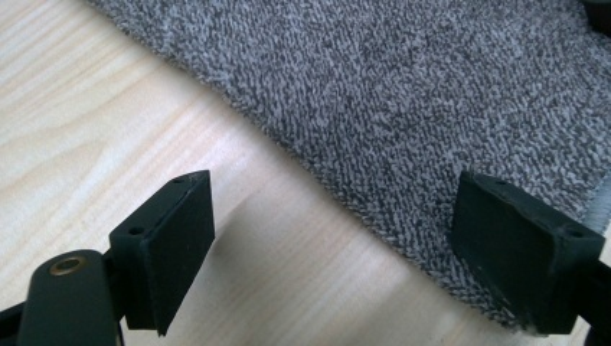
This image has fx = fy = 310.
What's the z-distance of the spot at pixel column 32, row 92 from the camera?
0.130 m

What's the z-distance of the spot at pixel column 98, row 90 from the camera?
0.129 m

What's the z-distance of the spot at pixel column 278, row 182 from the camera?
0.113 m

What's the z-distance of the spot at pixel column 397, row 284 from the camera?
0.101 m

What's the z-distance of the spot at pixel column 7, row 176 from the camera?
0.118 m

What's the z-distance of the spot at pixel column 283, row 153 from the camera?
0.112 m

